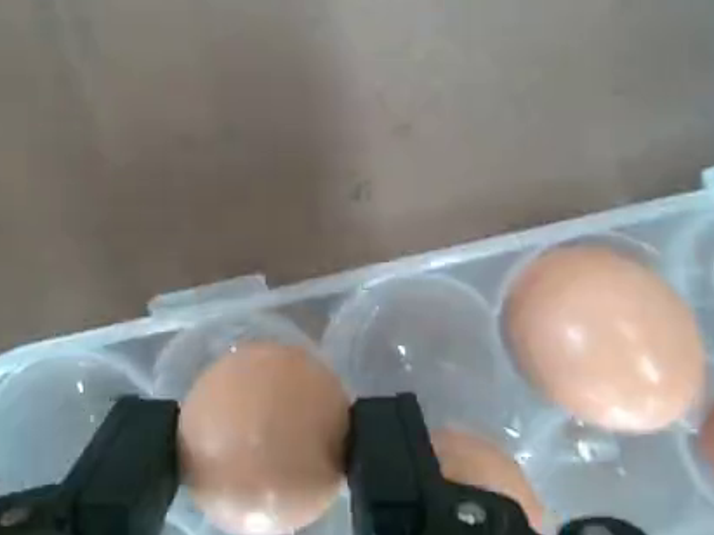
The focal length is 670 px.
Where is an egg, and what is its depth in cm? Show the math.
Position in the image: (264, 414)
Endpoints: (179, 441), (344, 441)
Apparent size = 344 − 179 = 165 px
Real size ≈ 3.2 cm
Depth = focal length × real size / apparent size = 670 × 3.2 / 165 = 13.0 cm
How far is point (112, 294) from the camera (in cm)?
20.4
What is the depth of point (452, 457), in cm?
18.0
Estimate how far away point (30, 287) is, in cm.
20.4
